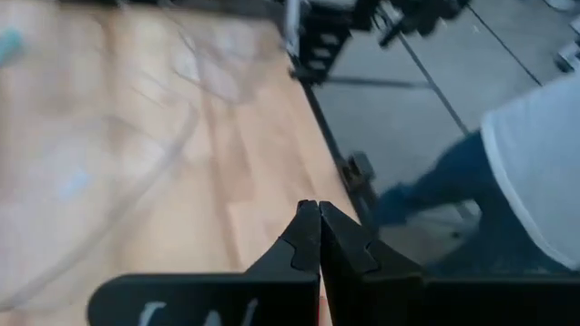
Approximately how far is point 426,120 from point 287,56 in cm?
179.1

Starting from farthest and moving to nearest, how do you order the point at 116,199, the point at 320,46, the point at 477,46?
1. the point at 477,46
2. the point at 320,46
3. the point at 116,199

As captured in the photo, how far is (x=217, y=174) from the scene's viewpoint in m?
0.428

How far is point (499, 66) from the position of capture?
306.9cm

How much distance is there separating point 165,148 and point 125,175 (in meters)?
0.064

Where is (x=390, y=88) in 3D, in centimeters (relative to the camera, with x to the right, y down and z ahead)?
(74.8, -55.4, 219.4)

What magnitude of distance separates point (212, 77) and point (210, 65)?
1.31 inches

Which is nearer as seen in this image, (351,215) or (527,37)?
(351,215)

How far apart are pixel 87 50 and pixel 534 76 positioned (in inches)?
161.59

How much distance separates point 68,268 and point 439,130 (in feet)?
7.395

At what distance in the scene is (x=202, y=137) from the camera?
1.492 feet

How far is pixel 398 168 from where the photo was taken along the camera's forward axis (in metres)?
1.759

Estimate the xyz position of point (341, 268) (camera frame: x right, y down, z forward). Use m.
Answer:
(0.013, 0.026, 0.072)

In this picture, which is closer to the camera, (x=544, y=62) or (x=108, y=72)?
(x=108, y=72)

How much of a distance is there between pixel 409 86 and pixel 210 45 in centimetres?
207.4

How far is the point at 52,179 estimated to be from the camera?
35.4 centimetres

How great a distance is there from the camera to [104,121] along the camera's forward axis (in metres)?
0.416

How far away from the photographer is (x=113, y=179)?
1.236 feet

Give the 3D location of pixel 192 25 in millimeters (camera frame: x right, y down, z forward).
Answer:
(-193, -273, 585)

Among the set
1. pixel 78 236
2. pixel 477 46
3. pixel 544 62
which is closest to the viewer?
pixel 78 236

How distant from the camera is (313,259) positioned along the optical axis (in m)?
0.065

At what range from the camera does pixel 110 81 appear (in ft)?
1.492

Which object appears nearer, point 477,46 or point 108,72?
point 108,72
